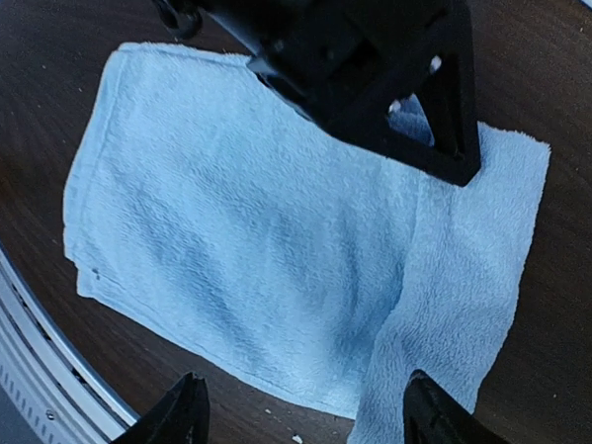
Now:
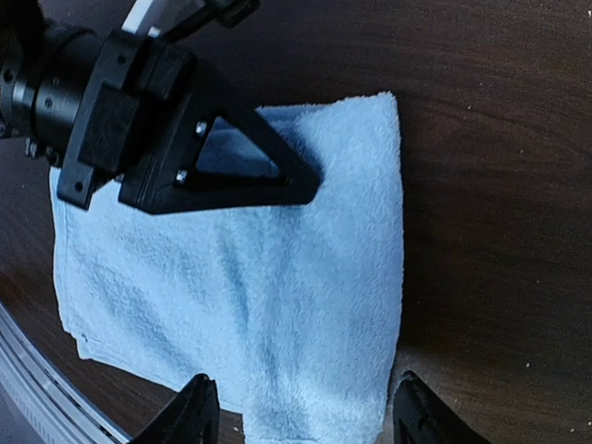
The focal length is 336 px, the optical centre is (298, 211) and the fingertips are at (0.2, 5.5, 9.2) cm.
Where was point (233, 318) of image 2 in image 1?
[338, 307]
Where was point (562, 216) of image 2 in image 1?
out of view
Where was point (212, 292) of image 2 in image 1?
[317, 271]
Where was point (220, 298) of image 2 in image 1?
[328, 281]
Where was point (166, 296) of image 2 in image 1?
[244, 258]
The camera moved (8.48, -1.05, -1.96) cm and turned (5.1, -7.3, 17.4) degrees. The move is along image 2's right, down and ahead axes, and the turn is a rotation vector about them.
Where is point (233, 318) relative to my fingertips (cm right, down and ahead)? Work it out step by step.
In image 1: (338, 307)
Lens distortion: small
Without the rotation = (338, 307) rotated by (-5.1, 7.3, -17.4) degrees = (417, 319)
Shift in x = 417 - 233 = 184 px
Pixels from centre = 417 - 298 = 119 px
Depth = (focal length · move right - pixels from centre · move ahead) / shift = (336 · 8.48 - 119 · (-1.96)) / 184 = (2849.28 - (-233.24)) / 184 = 3082.52 / 184 = 16.8 cm
Right of the camera ≈ -3.4 cm
Down from the camera ≈ 5.6 cm
From the fingertips = (right, down, depth) - fingertips = (-3.4, 5.6, 16.8) - (0.2, 5.5, 9.2) = (-3.6, 0.1, 7.6) cm
Would the fingertips close on that exact spot? no
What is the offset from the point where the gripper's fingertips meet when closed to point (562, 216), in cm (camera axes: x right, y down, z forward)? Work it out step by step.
In image 1: out of view, so can't triangulate
Estimated depth ≈ 13.3 cm
Right of the camera ≈ 13.4 cm
Down from the camera ≈ 0.2 cm
From the fingertips = (right, down, depth) - fingertips = (13.4, 0.2, 13.3) - (0.2, 5.5, 9.2) = (13.2, -5.3, 4.1) cm
Would the fingertips close on that exact spot? no
